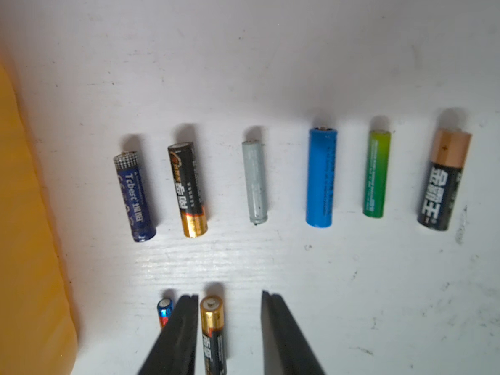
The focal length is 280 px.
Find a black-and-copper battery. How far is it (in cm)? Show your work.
Pixel: (182, 151)
Opposite edges: (179, 143), (197, 236)
Size in the image = sqrt((197 - 179)**2 + (236 - 143)**2) = 95 px
True size ~ 4.9 cm
Distance from the camera = focal length * true size / size in the image = 280 * 4.9 / 95 = 14.4 cm
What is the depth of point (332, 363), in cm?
17.9
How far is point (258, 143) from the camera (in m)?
0.15
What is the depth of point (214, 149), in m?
0.16
